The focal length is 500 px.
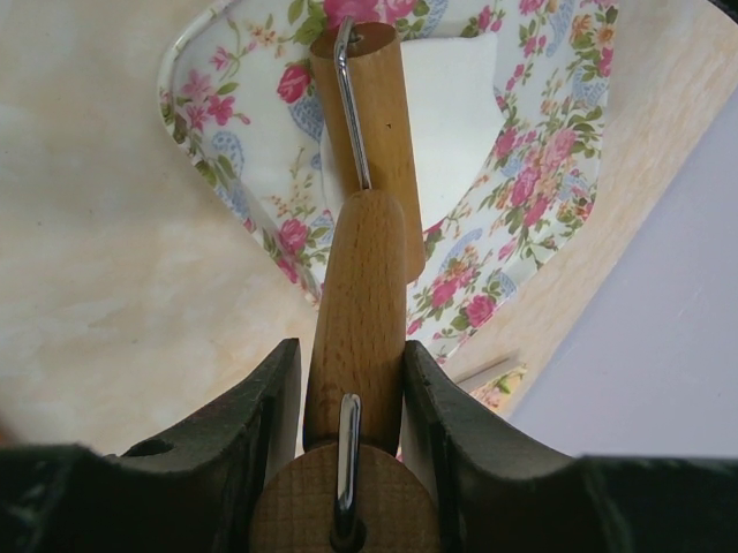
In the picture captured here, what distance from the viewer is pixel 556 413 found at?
662mm

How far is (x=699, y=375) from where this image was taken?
0.54m

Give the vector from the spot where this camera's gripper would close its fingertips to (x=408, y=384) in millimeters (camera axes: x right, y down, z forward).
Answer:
(15, 3, -35)

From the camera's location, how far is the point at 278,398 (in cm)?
9.9

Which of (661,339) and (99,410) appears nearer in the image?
(99,410)

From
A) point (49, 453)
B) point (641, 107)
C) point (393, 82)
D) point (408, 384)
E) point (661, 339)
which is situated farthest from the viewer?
point (661, 339)

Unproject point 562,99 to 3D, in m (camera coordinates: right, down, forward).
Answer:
(0.115, -0.105, 0.297)

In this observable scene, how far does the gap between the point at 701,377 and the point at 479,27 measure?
503 mm

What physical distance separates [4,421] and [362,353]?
14.8 cm

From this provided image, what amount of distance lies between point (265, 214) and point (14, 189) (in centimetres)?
8.5

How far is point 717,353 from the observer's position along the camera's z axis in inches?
20.84

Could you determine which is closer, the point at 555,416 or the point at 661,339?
the point at 661,339

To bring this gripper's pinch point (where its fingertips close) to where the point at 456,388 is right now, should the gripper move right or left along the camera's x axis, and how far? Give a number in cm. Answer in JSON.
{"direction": "right", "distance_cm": 2.5}

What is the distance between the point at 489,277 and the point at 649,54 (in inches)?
7.29

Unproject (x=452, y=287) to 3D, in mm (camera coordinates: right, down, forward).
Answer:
(57, 8, 344)

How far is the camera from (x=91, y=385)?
196 millimetres

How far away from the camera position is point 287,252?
21.2cm

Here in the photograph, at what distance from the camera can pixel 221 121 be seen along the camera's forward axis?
0.538 ft

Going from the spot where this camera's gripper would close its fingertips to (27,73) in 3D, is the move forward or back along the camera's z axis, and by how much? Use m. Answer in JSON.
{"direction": "back", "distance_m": 0.025}

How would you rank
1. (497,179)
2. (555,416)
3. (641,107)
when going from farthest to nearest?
(555,416) → (641,107) → (497,179)

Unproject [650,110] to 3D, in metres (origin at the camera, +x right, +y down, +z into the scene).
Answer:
(0.224, -0.132, 0.397)

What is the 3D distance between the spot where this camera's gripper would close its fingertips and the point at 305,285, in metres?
0.09

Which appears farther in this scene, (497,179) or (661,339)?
(661,339)

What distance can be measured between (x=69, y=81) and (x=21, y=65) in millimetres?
11

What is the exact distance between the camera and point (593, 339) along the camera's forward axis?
0.62 meters

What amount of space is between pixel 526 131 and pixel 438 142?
0.08m

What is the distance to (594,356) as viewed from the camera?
2.043 feet
